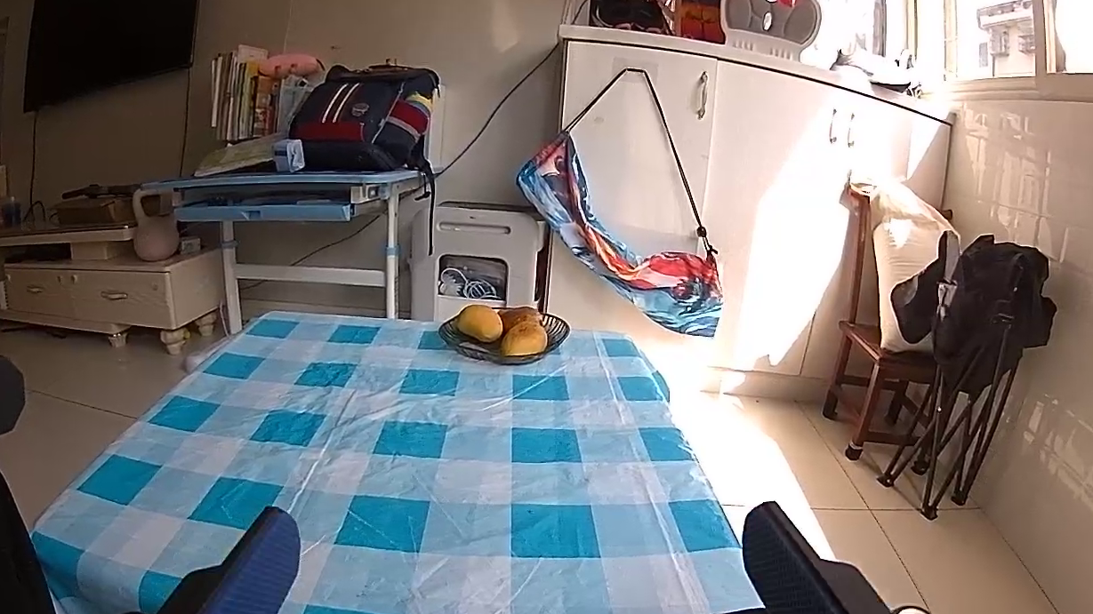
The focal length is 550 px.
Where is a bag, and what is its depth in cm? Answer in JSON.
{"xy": [370, 118], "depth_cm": 118.0}
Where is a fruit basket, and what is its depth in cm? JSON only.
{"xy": [484, 351], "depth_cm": 59.7}
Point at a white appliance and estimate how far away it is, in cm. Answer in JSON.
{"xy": [478, 251], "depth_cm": 147.4}
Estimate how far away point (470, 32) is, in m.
1.469
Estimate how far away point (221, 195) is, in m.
1.332
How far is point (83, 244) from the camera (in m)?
1.478
